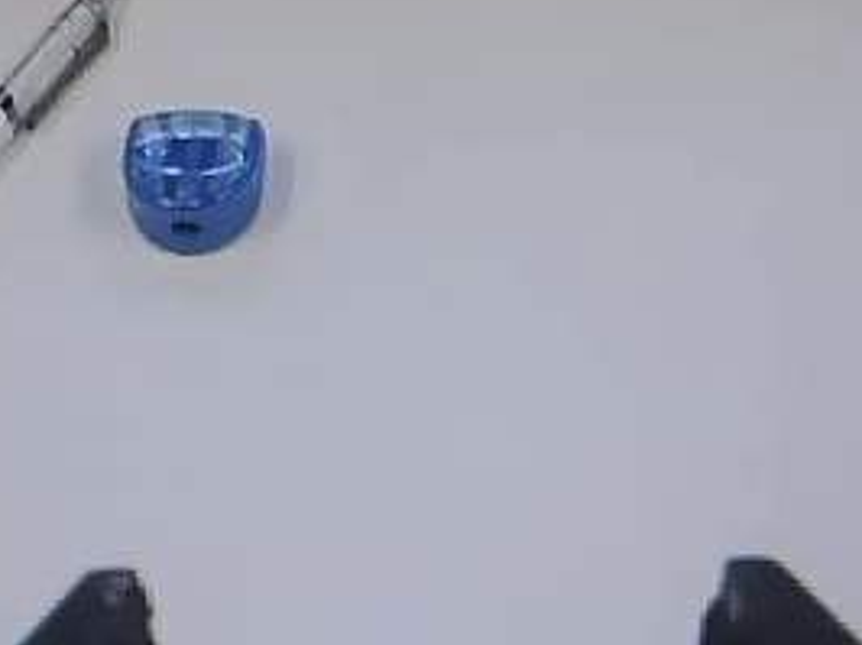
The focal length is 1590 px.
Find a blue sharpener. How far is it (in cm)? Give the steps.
Location: (192, 179)
Edge pixels: (124, 181), (264, 181)
Size in pixels = 264 - 124 = 140 px
True size: about 3.6 cm
Depth = focal length * true size / size in pixels = 1590 * 3.6 / 140 = 40.9 cm
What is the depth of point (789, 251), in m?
0.43
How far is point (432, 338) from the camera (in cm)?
40.7
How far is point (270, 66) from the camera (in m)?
0.47
